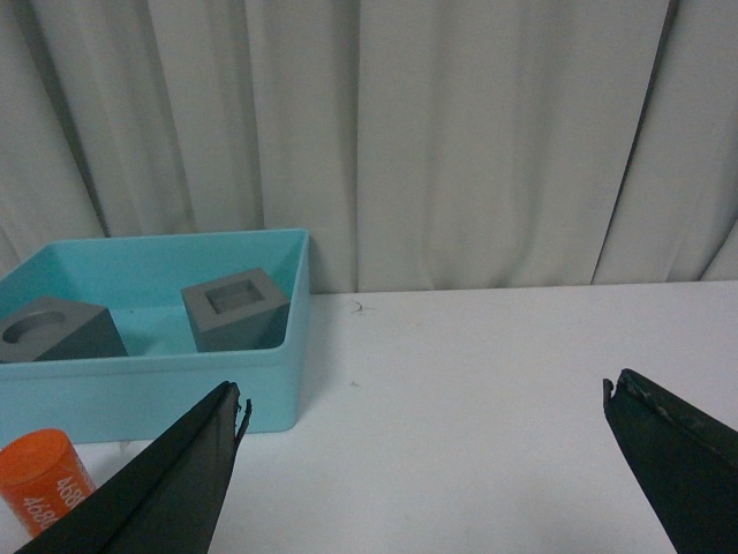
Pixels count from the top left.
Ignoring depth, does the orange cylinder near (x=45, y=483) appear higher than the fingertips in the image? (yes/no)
No.
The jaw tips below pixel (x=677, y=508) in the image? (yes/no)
No.
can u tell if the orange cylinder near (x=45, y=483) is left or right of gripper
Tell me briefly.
Confirmed: left.
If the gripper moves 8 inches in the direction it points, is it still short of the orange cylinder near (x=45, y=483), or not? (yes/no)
No.
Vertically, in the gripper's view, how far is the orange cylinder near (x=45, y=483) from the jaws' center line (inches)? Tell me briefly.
7.7 inches down.
